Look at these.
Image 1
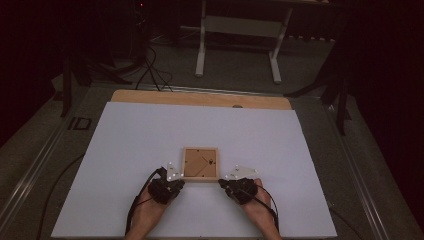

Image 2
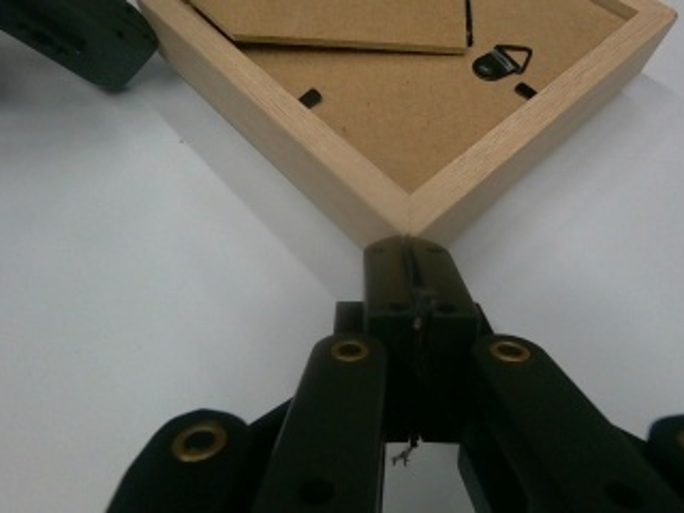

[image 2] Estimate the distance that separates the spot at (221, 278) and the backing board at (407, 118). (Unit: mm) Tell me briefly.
70 mm
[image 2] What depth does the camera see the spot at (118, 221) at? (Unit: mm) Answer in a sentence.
I'd say 146 mm.
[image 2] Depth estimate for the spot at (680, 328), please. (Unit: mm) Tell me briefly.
Somewhere near 126 mm.
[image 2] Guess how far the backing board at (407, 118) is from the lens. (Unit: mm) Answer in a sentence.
The camera is 128 mm from the backing board at (407, 118).
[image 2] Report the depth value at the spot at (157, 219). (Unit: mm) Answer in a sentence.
It's roughly 146 mm from the lens.
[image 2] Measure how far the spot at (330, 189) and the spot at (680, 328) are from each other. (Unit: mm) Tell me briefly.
~105 mm
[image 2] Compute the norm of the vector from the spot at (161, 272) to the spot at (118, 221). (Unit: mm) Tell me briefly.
Somewhere around 24 mm.
